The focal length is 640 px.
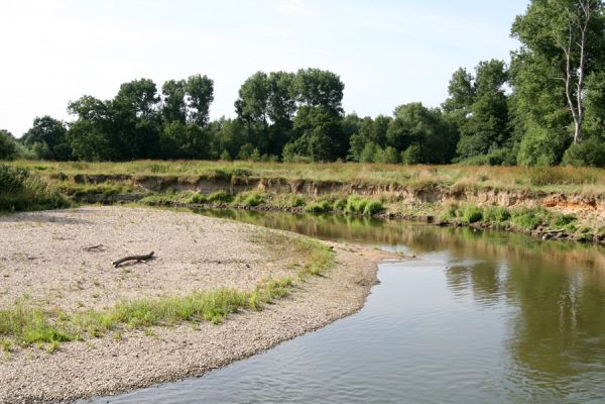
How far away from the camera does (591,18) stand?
4884cm

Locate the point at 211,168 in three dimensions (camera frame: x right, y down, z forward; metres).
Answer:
(-8.28, -3.07, 58.34)

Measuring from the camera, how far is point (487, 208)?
133ft

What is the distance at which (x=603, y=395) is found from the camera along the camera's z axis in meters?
12.3

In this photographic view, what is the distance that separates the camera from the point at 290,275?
2194cm

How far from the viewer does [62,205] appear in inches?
1596

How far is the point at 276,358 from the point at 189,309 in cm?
307

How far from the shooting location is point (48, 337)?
539 inches

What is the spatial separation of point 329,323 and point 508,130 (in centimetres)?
6755

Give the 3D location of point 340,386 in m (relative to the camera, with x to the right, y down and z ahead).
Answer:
(0.76, 3.68, 12.85)

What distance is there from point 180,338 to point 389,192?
34.7 meters

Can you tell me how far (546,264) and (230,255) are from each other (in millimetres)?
13028

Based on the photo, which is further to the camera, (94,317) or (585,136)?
(585,136)

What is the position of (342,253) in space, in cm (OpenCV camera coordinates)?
(177, 226, 2852)

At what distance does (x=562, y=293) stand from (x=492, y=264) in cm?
575

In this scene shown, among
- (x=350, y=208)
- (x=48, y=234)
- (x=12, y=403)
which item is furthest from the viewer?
(x=350, y=208)

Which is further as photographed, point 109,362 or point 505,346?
point 505,346

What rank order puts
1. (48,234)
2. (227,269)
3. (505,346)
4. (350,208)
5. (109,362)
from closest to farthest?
(109,362)
(505,346)
(227,269)
(48,234)
(350,208)

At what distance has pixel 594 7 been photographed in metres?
48.8

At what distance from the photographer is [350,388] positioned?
12734 millimetres

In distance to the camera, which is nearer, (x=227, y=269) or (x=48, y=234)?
(x=227, y=269)

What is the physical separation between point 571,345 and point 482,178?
96.9ft

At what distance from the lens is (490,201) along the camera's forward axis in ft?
136
